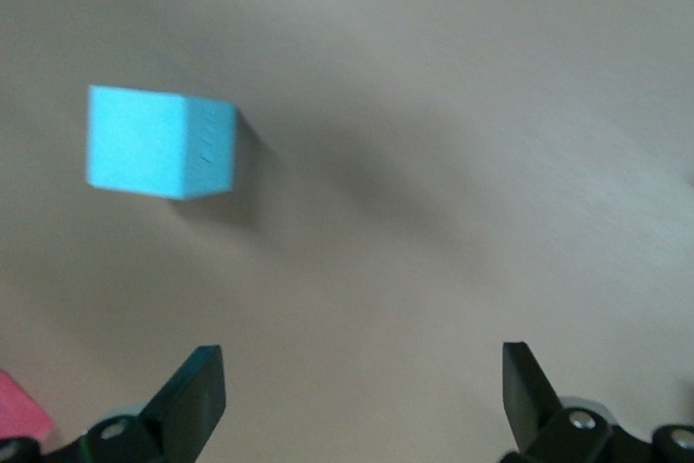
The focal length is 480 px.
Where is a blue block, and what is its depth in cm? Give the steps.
Location: (156, 144)
Edge pixels: (154, 194), (165, 94)
Apparent size = √((165 − 154)² + (194 − 94)²) = 101 px
Physical size ≈ 5.7 cm
Distance from the camera = focal length × physical size / apparent size = 480 × 5.7 / 101 = 27.1 cm
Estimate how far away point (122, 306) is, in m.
0.349
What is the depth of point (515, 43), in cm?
29.2
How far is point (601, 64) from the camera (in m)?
0.285
